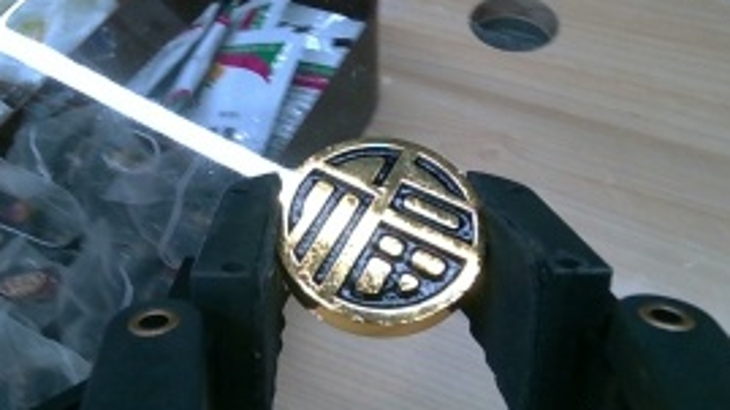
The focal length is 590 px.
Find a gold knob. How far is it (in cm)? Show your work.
Location: (381, 229)
Opposite edges: (381, 139), (381, 335)
Apparent size = 335 - 139 = 196 px
Actual size ≈ 3.1 cm
Distance = focal length · actual size / apparent size = 590 · 3.1 / 196 = 9.3 cm
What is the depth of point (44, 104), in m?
0.256
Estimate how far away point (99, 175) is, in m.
0.229
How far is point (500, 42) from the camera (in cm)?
33.4
